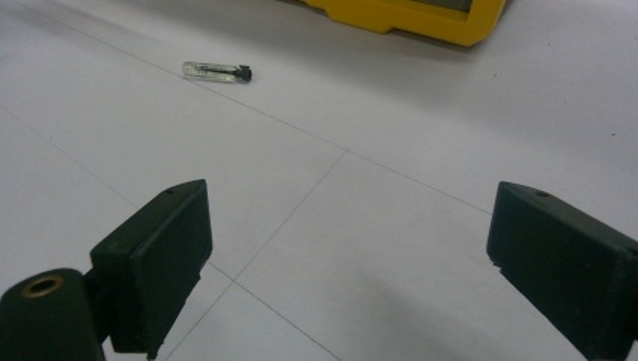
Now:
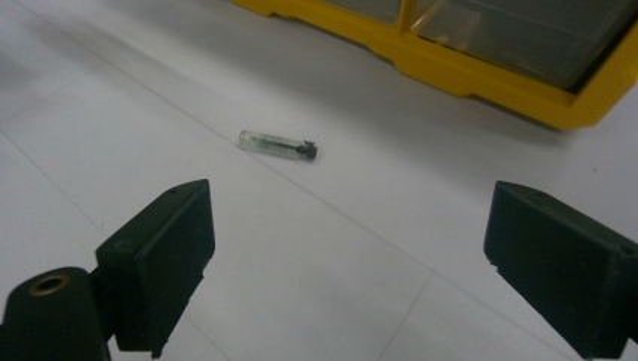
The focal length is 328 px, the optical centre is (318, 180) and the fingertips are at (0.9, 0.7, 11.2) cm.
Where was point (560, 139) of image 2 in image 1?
[466, 56]
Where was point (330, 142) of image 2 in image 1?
[265, 69]
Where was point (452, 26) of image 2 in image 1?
out of view
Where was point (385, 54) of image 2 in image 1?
[319, 5]
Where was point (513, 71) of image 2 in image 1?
[420, 1]
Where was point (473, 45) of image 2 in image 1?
out of view
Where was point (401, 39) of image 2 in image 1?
out of view
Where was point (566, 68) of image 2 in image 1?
out of view
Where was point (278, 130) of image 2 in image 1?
[215, 59]
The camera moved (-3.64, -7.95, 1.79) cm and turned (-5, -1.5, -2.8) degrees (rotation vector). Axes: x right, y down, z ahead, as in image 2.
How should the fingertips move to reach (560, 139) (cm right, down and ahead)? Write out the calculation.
In image 1: (466, 56)
Lens distortion: small
Without the rotation = (466, 56) rotated by (5, 1.5, 2.8) degrees = (489, 28)
Disparity in y = 28 - 139 = -111 px
Pixels from centre = 28 - 180 = -152 px
Depth = (focal length * move down - pixels from centre * move ahead) / disparity = (328 * (-7.95) - (-152) * 1.79) / (-111) = (-2607.6 - (-272.08)) / (-111) = -2335.52 / (-111) = 21.0 cm
Right of the camera = (x - centre x) * depth / focal length = (560 - 318) * 21.0 / 328 = 15.5 cm
Down from the camera = (y - centre y) * depth / focal length = (139 - 180) * 21.0 / 328 = -2.6 cm
From the fingertips = (right, down, depth) - fingertips = (15.5, -2.6, 21.0) - (0.9, 0.7, 11.2) = (14.6, -3.3, 9.8) cm
Would the fingertips close on that exact spot? no
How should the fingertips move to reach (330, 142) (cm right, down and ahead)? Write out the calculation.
In image 1: (265, 69)
Lens distortion: small
Without the rotation = (265, 69) rotated by (5, 1.5, 2.8) degrees = (278, 34)
Disparity in y = 34 - 142 = -108 px
Pixels from centre = 34 - 180 = -146 px
Depth = (focal length * move down - pixels from centre * move ahead) / disparity = (328 * (-7.95) - (-146) * 1.79) / (-108) = (-2607.6 - (-261.34)) / (-108) = -2346.26 / (-108) = 21.7 cm
Right of the camera = (x - centre x) * depth / focal length = (330 - 318) * 21.7 / 328 = 0.8 cm
Down from the camera = (y - centre y) * depth / focal length = (142 - 180) * 21.7 / 328 = -2.5 cm
From the fingertips = (right, down, depth) - fingertips = (0.8, -2.5, 21.7) - (0.9, 0.7, 11.2) = (-0.1, -3.2, 10.5) cm
Would the fingertips close on that exact spot? no
